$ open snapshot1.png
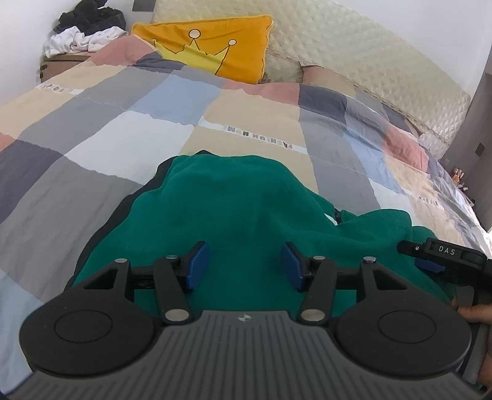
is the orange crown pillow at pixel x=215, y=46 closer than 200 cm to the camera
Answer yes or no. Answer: yes
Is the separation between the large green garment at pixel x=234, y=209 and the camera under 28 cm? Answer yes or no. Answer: yes
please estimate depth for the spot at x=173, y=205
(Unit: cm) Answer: Roughly 18.4 cm.
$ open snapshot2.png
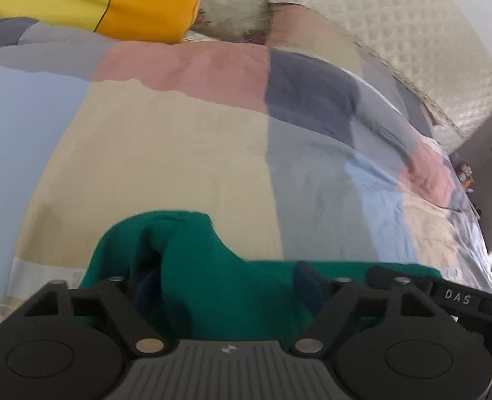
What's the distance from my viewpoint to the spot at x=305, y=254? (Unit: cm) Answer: Maybe 25.7 cm.
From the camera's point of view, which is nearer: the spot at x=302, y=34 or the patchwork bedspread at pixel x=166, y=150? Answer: The patchwork bedspread at pixel x=166, y=150, by the look of it.
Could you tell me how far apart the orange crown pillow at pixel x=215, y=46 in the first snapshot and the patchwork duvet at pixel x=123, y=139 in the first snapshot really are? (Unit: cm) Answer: I'd say 64.0 cm.
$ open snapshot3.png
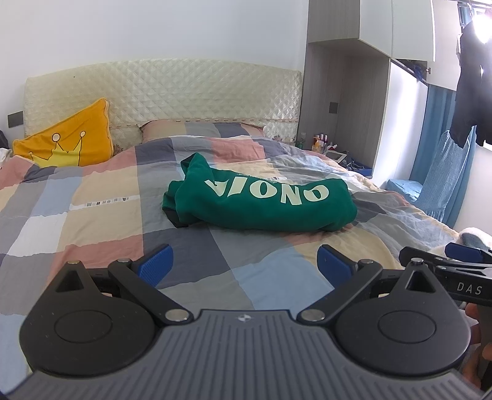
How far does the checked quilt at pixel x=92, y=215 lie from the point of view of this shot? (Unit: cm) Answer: 55.2 cm, roughly.
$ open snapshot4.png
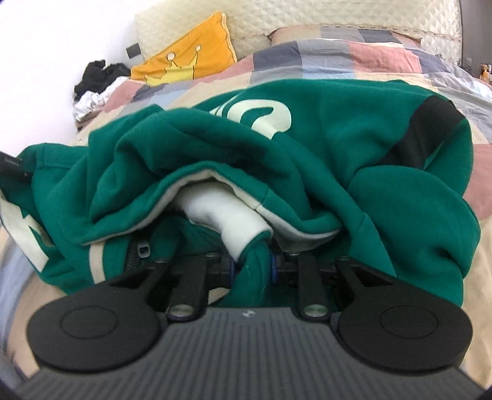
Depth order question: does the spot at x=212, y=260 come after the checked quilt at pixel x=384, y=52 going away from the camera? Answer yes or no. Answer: no
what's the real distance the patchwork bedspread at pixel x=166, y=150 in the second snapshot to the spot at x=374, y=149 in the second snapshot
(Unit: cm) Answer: Somewhere around 33.3 cm.
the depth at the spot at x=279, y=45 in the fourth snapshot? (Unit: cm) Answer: Depth: 69.1 cm.
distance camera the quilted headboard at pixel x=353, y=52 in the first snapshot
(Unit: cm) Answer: I'd estimate 83.2 cm.
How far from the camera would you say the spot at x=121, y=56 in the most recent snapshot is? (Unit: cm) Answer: It's 123.0 cm away.
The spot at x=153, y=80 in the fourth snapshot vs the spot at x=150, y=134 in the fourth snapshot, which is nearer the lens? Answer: The nearer one is the spot at x=150, y=134 in the fourth snapshot.
